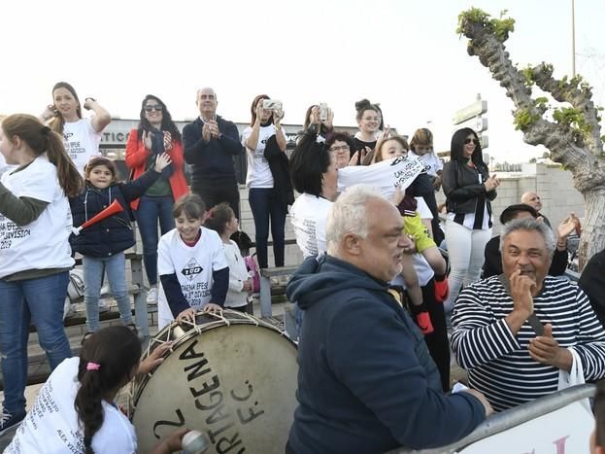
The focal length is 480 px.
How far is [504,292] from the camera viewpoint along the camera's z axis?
7.43ft

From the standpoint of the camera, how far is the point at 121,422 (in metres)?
1.86

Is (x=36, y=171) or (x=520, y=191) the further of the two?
(x=520, y=191)

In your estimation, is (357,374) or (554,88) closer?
(357,374)

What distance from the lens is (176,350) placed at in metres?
2.13

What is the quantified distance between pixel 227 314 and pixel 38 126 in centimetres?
157

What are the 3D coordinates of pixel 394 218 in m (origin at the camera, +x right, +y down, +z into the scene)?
(0.31, -0.03, 1.59)

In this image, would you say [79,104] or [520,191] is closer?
[79,104]

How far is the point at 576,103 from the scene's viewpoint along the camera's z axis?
27.6ft

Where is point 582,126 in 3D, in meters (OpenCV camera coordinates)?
(4.82, -1.72, 8.21)

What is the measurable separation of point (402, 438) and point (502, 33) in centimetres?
779

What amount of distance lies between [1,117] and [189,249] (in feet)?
4.52

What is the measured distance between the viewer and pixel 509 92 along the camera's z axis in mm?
8003

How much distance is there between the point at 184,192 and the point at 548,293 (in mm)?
3374

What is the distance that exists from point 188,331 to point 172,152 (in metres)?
2.79

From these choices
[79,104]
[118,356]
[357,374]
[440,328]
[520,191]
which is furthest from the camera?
[520,191]

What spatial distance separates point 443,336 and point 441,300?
9.5 inches

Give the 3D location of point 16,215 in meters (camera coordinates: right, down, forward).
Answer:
(-1.53, -0.06, 2.54)

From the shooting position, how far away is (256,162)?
16.0 feet

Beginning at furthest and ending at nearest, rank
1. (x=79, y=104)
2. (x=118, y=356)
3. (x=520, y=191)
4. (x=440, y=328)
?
(x=520, y=191), (x=79, y=104), (x=440, y=328), (x=118, y=356)

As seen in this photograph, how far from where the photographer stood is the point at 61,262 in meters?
2.71

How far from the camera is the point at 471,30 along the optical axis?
7583 mm

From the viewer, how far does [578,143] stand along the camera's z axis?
8194 mm
